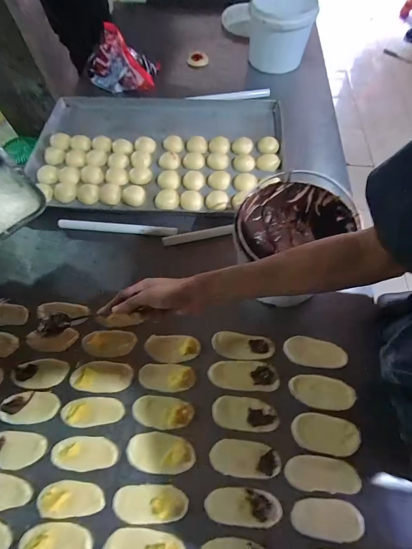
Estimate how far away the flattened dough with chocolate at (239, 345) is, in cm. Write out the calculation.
Edge pixels: (211, 342), (274, 352)
Actual size ~ 13.4 cm
Size in pixels = sqrt((274 - 211)**2 + (352 - 342)**2) = 64 px
Focal length ~ 270 px
Depth = focal length * actual size / size in pixels = 270 * 13.4 / 64 = 56.5 cm
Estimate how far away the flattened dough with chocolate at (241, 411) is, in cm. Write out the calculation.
Edge pixels: (211, 410), (279, 418)
Actual size ~ 12.7 cm
Size in pixels = sqrt((279 - 211)**2 + (418 - 410)**2) = 68 px
Depth = focal length * actual size / size in pixels = 270 * 12.7 / 68 = 50.4 cm
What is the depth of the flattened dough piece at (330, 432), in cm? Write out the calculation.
Edge pixels: (290, 426), (361, 443)
Actual size ~ 12.9 cm
Size in pixels = sqrt((361 - 290)**2 + (443 - 426)**2) = 73 px
Depth = focal length * actual size / size in pixels = 270 * 12.9 / 73 = 47.7 cm
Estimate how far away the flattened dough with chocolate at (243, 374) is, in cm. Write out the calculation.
Edge pixels: (207, 375), (278, 377)
Actual size ~ 14.2 cm
Size in pixels = sqrt((278 - 207)**2 + (377 - 375)**2) = 71 px
Depth = focal length * actual size / size in pixels = 270 * 14.2 / 71 = 54.0 cm
